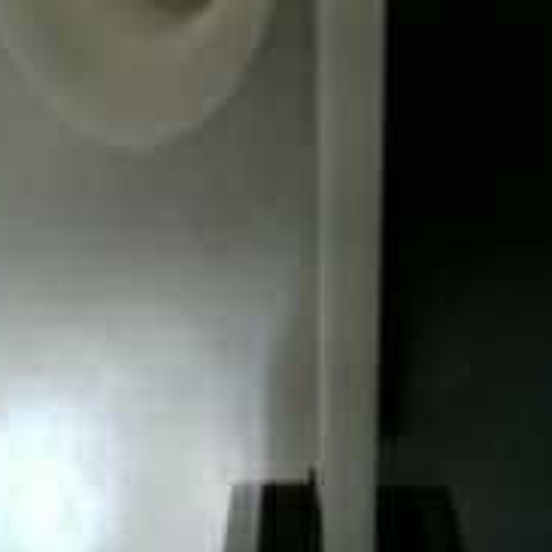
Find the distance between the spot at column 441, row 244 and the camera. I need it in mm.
110 millimetres

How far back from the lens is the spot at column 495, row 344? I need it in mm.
114 millimetres

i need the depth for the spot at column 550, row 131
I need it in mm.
103 millimetres

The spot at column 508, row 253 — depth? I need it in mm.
109 millimetres

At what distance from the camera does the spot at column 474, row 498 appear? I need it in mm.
123 millimetres

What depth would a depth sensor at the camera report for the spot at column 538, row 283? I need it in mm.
110 millimetres

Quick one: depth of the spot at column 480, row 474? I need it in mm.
121 millimetres

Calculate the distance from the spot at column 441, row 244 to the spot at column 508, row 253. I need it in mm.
16 millimetres

